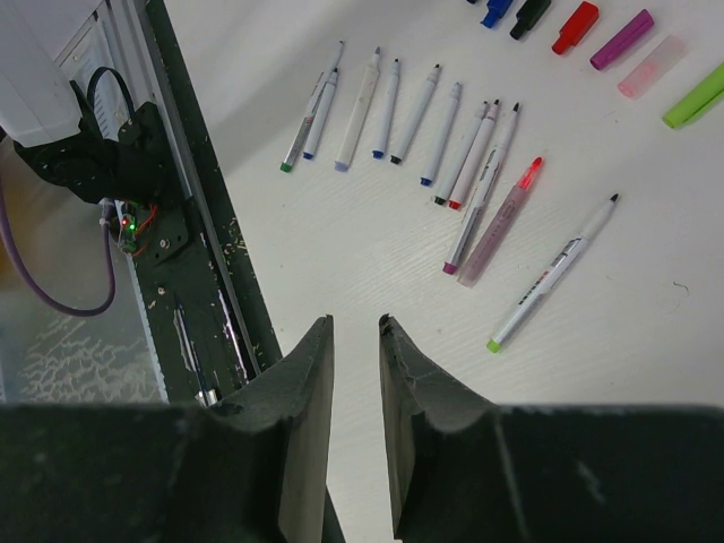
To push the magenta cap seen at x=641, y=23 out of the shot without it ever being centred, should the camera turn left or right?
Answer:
Left.
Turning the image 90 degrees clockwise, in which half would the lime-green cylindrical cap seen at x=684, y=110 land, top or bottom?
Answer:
Bottom.
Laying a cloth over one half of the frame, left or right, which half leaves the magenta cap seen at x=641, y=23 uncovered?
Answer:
Left.
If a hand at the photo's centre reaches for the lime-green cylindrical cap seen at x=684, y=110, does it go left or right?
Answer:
Right.
